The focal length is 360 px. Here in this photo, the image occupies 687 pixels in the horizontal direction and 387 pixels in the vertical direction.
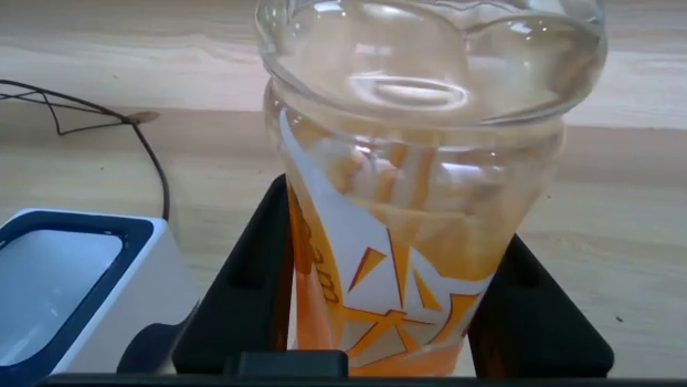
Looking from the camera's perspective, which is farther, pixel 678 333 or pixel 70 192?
pixel 70 192

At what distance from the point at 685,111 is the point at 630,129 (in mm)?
45

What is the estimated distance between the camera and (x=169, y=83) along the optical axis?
473 mm

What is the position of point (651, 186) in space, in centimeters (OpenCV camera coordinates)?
(25.8, -0.6, 29.8)

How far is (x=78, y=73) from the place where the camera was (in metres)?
0.50

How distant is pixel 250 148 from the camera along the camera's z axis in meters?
0.39

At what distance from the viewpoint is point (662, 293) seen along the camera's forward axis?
8.46 inches

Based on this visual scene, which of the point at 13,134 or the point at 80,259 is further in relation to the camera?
the point at 13,134

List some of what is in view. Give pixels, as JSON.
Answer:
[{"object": "bottle", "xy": [419, 206]}]

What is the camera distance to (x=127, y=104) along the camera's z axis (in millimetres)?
508

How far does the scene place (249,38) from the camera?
1.361ft

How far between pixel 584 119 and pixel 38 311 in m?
0.47

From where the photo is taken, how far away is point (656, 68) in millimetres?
333

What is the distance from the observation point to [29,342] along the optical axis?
14.0cm

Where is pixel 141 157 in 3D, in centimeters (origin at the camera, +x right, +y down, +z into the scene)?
(-21.4, -3.8, 38.2)

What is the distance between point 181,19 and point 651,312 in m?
0.51

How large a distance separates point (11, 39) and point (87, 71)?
10.4cm

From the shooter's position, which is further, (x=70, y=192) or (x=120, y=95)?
(x=120, y=95)
